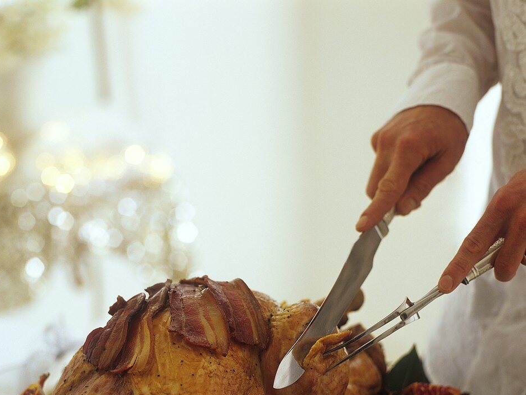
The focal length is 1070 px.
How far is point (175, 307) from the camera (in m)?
1.04
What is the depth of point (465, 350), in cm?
147.2
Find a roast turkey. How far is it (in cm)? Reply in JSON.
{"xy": [201, 384], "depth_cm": 100.3}
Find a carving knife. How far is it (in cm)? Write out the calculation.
Location: (334, 301)
Edge pixels: (279, 387), (392, 209)
Span in the image = sqrt((392 - 279)^2 + (387 - 209)^2) = 211 px
True span: about 22.0 cm
Depth = focal length * true span / span in the image = 1070 * 22.0 / 211 = 111.6 cm
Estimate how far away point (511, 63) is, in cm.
132.7
